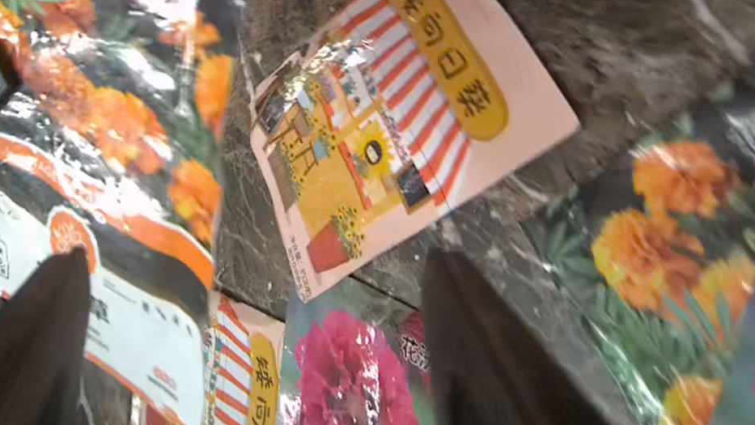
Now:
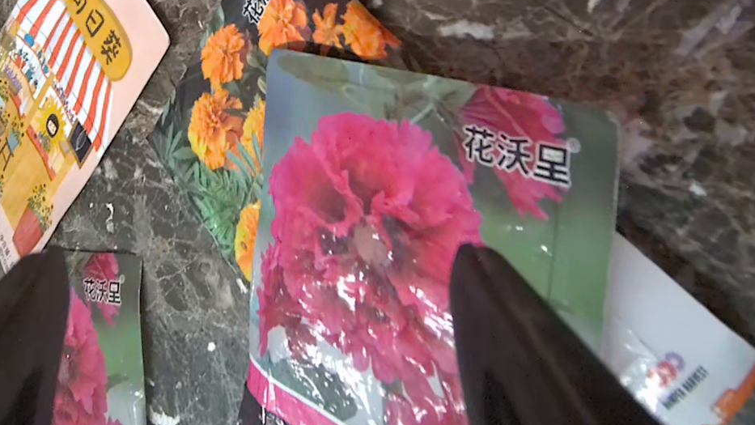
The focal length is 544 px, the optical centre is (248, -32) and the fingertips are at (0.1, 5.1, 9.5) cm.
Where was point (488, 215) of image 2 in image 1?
out of view
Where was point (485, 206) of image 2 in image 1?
out of view
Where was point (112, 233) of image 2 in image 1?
[445, 301]
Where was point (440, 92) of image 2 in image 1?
out of view
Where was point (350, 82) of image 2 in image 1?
out of view
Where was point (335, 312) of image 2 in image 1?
out of view
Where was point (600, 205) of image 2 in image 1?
out of view
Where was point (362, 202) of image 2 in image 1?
out of view
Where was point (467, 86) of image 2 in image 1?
out of view
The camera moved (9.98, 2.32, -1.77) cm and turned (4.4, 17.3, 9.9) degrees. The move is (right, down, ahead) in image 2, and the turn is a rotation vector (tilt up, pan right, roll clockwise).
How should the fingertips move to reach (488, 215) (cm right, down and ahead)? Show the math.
Match in image 1: out of view, so can't triangulate
Depth by eye ≈ 14.8 cm
Right of the camera ≈ 6.5 cm
Down from the camera ≈ 6.2 cm
From the fingertips = (right, down, depth) − fingertips = (6.5, 6.2, 14.8) − (0.1, 5.1, 9.5) = (6.4, 1.1, 5.3) cm
Would closing now pinch that exact spot? no
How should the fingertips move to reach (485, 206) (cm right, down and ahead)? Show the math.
Match in image 1: out of view, so can't triangulate
Depth by eye ≈ 14.8 cm
Right of the camera ≈ 6.5 cm
Down from the camera ≈ 6.0 cm
From the fingertips = (right, down, depth) − fingertips = (6.5, 6.0, 14.8) − (0.1, 5.1, 9.5) = (6.4, 0.9, 5.3) cm
Would closing now pinch that exact spot? no
